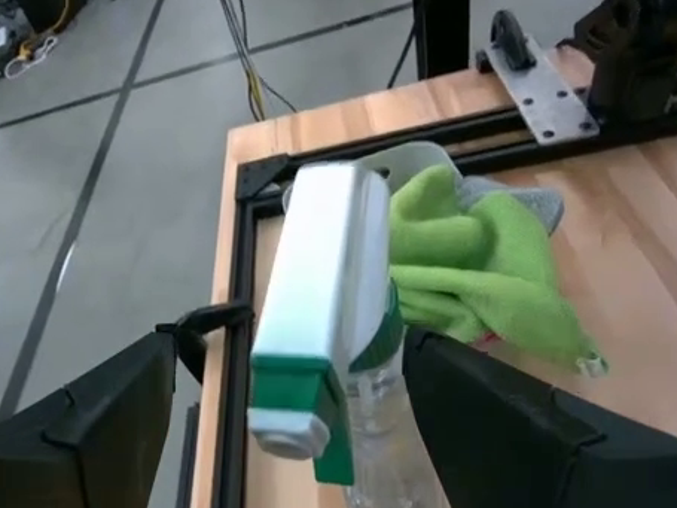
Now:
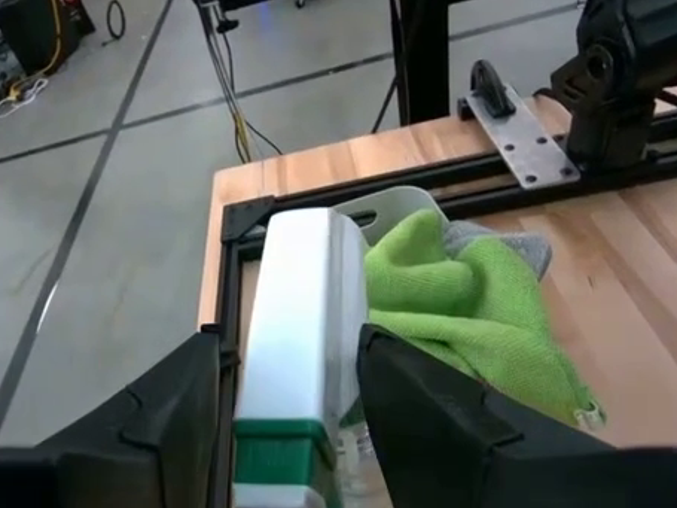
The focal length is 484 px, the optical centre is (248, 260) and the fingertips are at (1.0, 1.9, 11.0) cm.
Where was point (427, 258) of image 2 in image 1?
[439, 213]
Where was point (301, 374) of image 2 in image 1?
[314, 319]
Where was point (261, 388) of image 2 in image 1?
[277, 329]
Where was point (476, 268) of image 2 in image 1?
[487, 223]
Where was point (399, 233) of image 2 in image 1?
[411, 189]
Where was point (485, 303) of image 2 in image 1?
[494, 256]
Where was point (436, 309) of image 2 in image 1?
[445, 262]
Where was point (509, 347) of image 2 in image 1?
[516, 299]
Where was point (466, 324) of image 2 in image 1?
[474, 276]
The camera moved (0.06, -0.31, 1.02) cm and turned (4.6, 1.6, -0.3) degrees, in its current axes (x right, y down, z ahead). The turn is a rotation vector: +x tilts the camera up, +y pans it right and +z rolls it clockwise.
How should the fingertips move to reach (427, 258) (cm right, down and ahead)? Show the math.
In image 1: (439, 213)
Lens distortion: small
Without the rotation = (439, 213) rotated by (-4.6, -1.6, 0.3) degrees = (423, 253)
Parallax in y = 253 - 258 = -5 px, too small to triangulate
Depth ≈ 30.7 cm
Right of the camera = (x - centre x) · depth / focal length = (427 - 248) · 30.7 / 484 = 11.4 cm
Down from the camera = (y - centre y) · depth / focal length = (258 - 260) · 30.7 / 484 = -0.1 cm
Offset = (right, down, depth) - fingertips = (11.4, -0.1, 30.7) - (1.0, 1.9, 11.0) = (10.4, -2.0, 19.7) cm
Is that point where the fingertips would close? no
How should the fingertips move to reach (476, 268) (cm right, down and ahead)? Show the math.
In image 1: (487, 223)
Lens distortion: small
Without the rotation = (487, 223) rotated by (-4.6, -1.6, 0.3) degrees = (470, 263)
Parallax in x = 470 - 476 = -6 px, too small to triangulate
Depth ≈ 29.7 cm
Right of the camera = (x - centre x) · depth / focal length = (476 - 248) · 29.7 / 484 = 14.0 cm
Down from the camera = (y - centre y) · depth / focal length = (268 - 260) · 29.7 / 484 = 0.5 cm
Offset = (right, down, depth) - fingertips = (14.0, 0.5, 29.7) - (1.0, 1.9, 11.0) = (13.0, -1.4, 18.7) cm
Is that point where the fingertips would close? no
